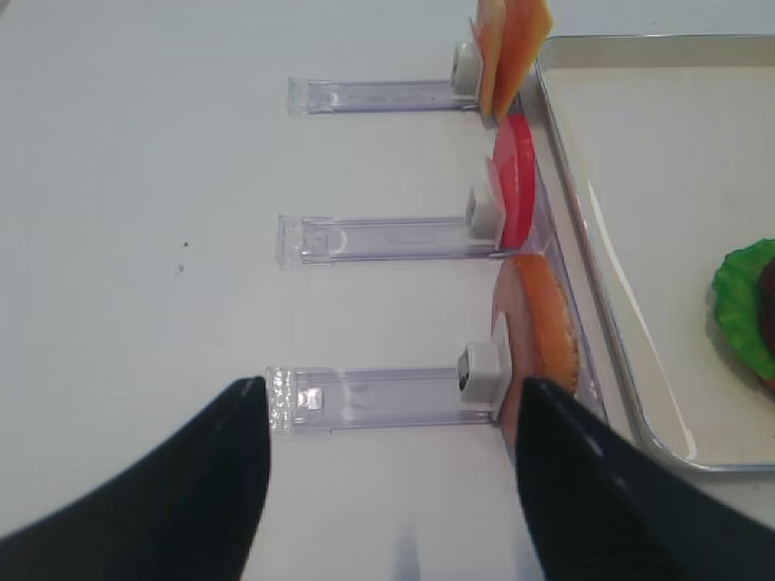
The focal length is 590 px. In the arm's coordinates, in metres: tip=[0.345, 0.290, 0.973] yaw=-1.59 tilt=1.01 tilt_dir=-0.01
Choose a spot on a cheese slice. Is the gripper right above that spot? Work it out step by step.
Cheese slice: pixel (523, 30)
Going straight down, the gripper lands at: (399, 575)
Gap right in the image ≈ 0.095 m
Gap up in the image ≈ 0.325 m
Image right, in the arm's axes = (cos(yaw), sin(yaw)) = (cos(-1.59), sin(-1.59)) = (-0.019, -1.000)
Image up, in the arm's axes = (-sin(yaw), cos(yaw)) = (1.000, -0.019)
Move = gap right × image right + gap up × image up = 0.095 × (-0.019, -1.000) + 0.325 × (1.000, -0.019) = (0.323, -0.101) m
New position = tip + move = (0.345, 0.290) + (0.323, -0.101) = (0.668, 0.189) m
Distance to move = √(0.323² + (-0.101)²) = 0.338 m
Lined up (within 0.02 m)? 0.338 ≥ 0.02, so no
